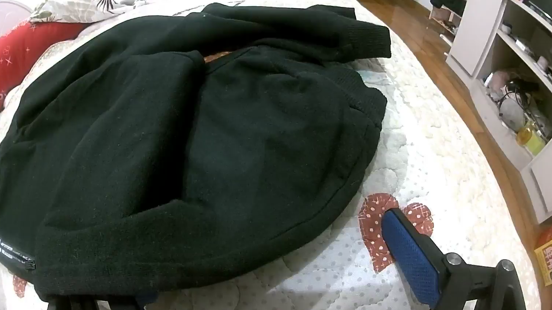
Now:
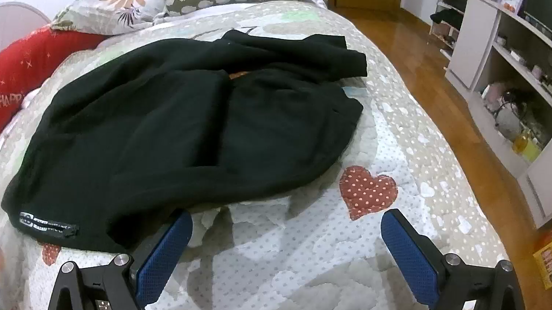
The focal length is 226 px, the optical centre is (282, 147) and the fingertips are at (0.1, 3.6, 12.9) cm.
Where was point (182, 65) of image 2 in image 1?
[145, 48]
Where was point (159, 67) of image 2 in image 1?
[121, 53]
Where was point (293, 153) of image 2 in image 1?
[292, 177]
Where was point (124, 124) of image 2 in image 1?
[79, 129]
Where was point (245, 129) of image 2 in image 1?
[221, 135]
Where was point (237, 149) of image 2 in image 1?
[208, 169]
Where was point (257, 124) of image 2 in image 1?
[237, 127]
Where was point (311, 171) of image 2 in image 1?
[321, 213]
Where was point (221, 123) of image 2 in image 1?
[188, 126]
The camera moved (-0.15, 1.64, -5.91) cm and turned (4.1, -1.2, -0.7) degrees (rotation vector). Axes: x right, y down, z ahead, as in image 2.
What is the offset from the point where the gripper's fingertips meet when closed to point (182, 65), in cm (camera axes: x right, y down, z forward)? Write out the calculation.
In image 1: (145, 48)
Lens distortion: too large to triangulate
Depth by eye ≈ 21.7 cm
Right of the camera ≈ -10.9 cm
Down from the camera ≈ -8.9 cm
Offset = (right, down, depth) - fingertips = (-10.9, -8.9, 21.7) - (0.1, 3.6, 12.9) = (-11.0, -12.5, 8.8) cm
Between the fingers? no
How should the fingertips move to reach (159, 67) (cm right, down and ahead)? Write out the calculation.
In image 1: (121, 53)
Lens distortion: too large to triangulate
Depth by eye ≈ 23.2 cm
Right of the camera ≈ -14.9 cm
Down from the camera ≈ -9.8 cm
Offset = (right, down, depth) - fingertips = (-14.9, -9.8, 23.2) - (0.1, 3.6, 12.9) = (-15.0, -13.4, 10.3) cm
Between the fingers? no
